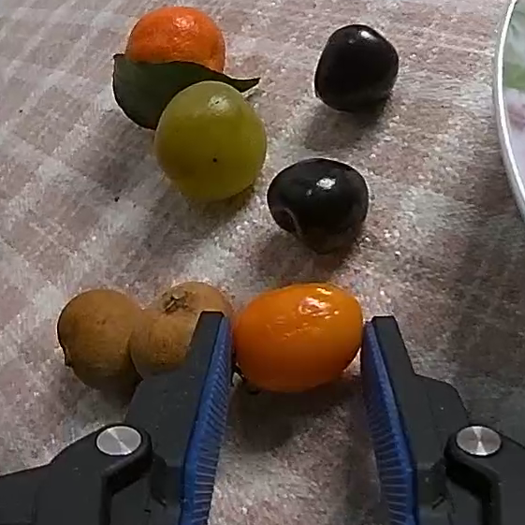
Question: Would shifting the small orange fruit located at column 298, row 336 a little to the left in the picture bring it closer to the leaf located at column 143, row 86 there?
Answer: yes

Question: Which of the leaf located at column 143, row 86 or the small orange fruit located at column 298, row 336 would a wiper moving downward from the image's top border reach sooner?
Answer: the leaf

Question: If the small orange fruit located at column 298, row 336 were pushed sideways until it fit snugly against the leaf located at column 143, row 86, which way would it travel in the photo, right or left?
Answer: left

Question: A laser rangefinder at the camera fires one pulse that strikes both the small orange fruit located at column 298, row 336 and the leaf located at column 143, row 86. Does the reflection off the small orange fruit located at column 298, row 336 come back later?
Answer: no

